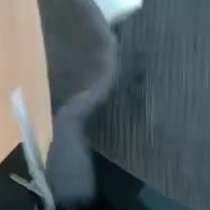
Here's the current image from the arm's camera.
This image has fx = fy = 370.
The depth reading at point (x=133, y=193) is 7 cm.
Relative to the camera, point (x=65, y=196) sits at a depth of 9 cm.
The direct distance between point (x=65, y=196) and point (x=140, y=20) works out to 7 cm.
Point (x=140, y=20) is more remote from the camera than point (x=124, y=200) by 6 cm.
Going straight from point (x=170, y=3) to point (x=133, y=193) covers 7 cm.
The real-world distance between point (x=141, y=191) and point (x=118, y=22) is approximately 8 cm.
